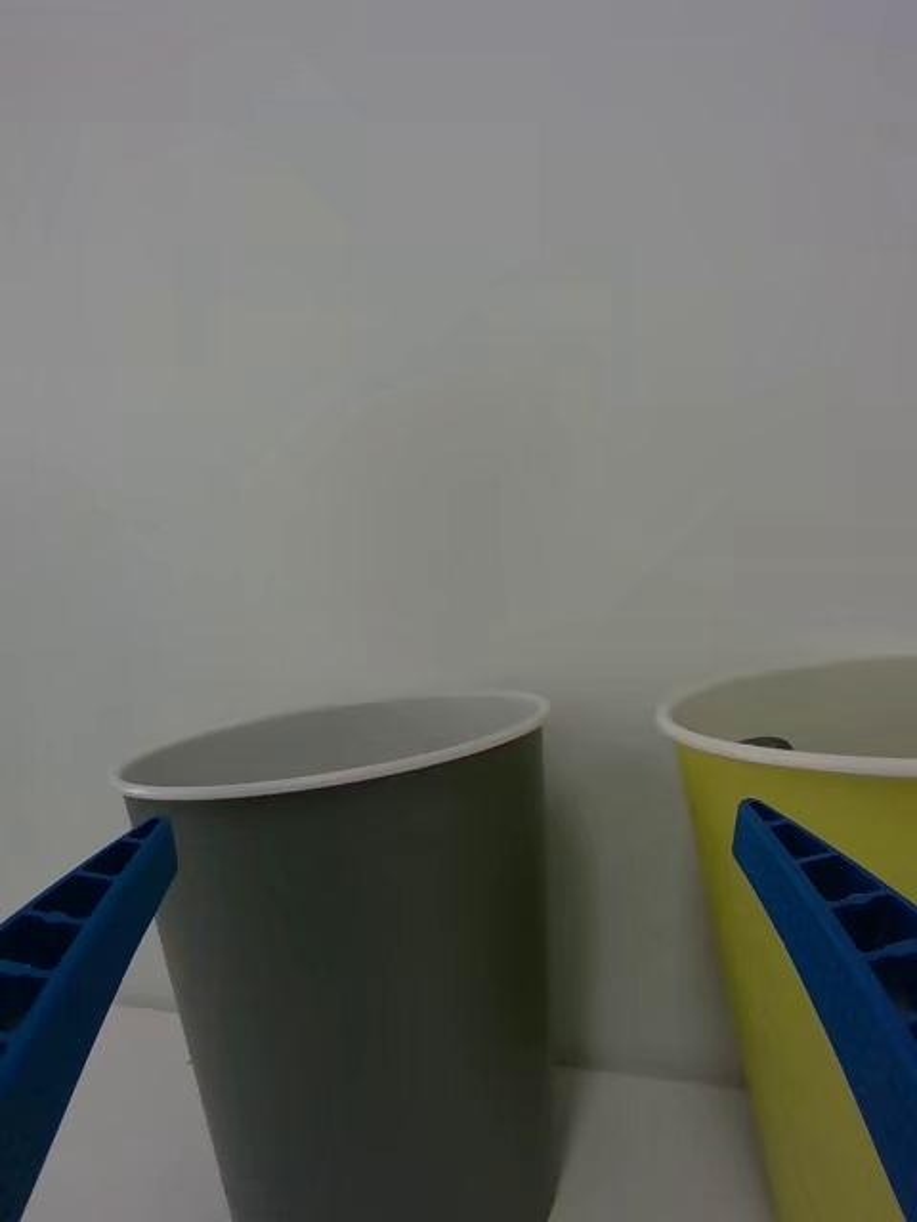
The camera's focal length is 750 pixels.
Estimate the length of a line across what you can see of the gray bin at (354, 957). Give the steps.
Actual size: about 16.3 cm
Opposite edges: (168, 963), (544, 956)
Apparent size = sqrt((544 - 168)^2 + (963 - 956)^2) = 376 px
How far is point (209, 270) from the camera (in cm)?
48.7
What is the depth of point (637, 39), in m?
0.376
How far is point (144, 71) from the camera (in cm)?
48.9
